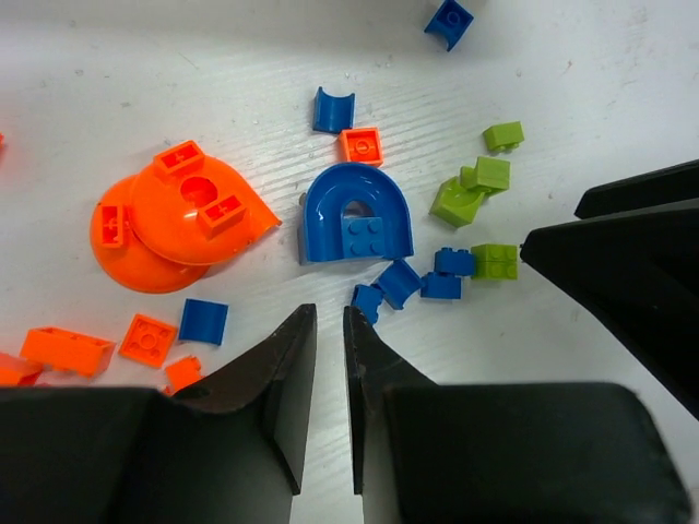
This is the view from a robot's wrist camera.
Prompt: Which of the larger blue arch and the lime green brick at (500, 137) is the more distant one from the gripper's fingertips?
Response: the lime green brick

Prompt: To get to the tiny blue brick at (202, 324), what vertical direction in the photo does the larger blue arch need to move in?
Response: down

Prompt: Can you tell me if the tiny blue brick at (202, 324) is right or left of the larger blue arch in this shot?
Response: left

